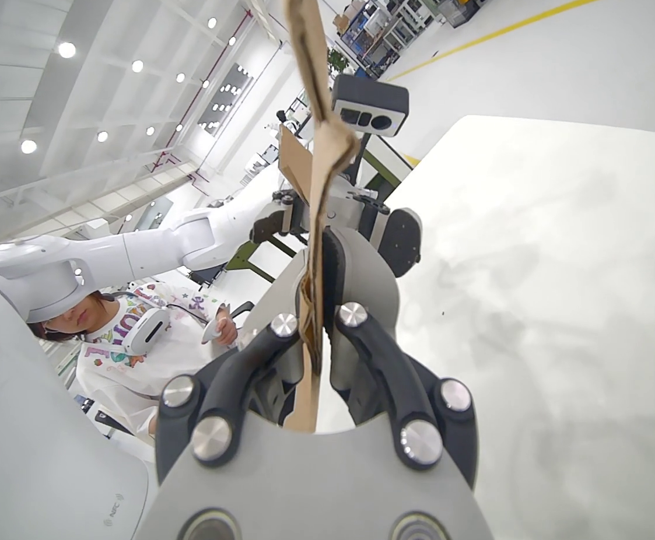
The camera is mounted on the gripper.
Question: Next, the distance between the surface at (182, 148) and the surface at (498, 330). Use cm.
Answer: 719.5 cm

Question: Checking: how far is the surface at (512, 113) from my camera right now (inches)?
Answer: 50.6 in

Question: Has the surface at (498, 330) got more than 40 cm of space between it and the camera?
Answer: no

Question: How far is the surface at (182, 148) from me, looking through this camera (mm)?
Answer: 5943 mm

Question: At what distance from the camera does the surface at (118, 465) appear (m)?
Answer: 0.398 m

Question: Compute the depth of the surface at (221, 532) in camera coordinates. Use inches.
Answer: 1.9 in

